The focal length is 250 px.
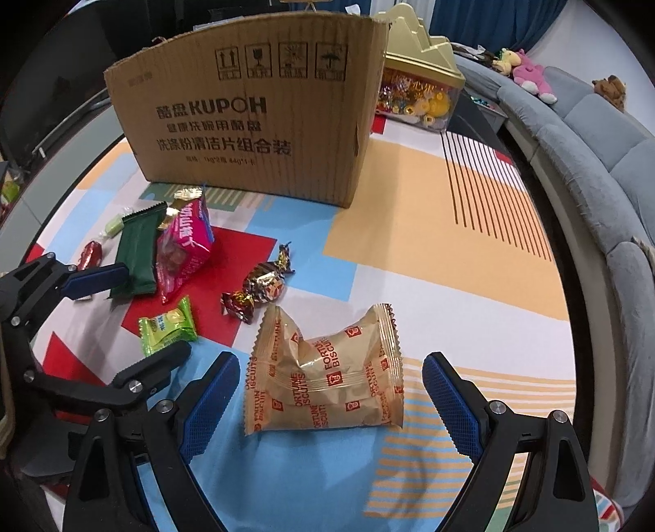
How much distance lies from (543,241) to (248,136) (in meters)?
0.315

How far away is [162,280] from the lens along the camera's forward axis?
154mm

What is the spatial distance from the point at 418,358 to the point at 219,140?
211mm

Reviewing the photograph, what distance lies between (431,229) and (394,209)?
0.119ft

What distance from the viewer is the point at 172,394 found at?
124 mm

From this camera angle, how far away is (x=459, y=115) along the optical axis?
37.1 centimetres

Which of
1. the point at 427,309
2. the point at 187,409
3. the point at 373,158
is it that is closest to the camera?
the point at 187,409

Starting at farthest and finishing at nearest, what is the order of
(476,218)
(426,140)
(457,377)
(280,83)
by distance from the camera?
1. (426,140)
2. (476,218)
3. (280,83)
4. (457,377)

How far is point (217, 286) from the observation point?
0.163 metres

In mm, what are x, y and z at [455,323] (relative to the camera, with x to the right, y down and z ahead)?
(87, 29, 159)

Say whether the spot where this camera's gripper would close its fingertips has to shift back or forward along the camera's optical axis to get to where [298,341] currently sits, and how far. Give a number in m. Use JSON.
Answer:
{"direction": "back", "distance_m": 0.018}

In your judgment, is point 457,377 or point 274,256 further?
point 274,256

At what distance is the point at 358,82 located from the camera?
106 mm

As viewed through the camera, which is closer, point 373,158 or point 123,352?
point 123,352

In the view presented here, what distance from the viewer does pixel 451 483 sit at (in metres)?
0.105

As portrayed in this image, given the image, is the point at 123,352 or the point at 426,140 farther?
the point at 426,140

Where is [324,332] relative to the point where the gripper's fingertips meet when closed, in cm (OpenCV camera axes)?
(-0.6, -0.5, 2.3)

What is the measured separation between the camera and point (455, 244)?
0.194 metres

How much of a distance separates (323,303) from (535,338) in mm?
177

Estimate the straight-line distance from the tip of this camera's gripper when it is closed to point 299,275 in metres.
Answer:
0.062

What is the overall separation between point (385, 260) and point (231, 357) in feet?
0.408

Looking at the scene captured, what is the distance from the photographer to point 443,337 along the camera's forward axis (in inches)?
6.06

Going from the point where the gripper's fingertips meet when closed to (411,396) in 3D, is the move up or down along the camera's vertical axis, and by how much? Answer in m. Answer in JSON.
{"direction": "down", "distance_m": 0.032}

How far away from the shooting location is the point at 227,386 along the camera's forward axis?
0.321ft

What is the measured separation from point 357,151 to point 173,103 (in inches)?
5.77

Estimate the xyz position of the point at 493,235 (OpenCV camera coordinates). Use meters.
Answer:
(0.158, -0.046, 0.207)

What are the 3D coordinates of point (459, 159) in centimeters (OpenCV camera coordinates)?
(16.6, -16.0, 27.0)
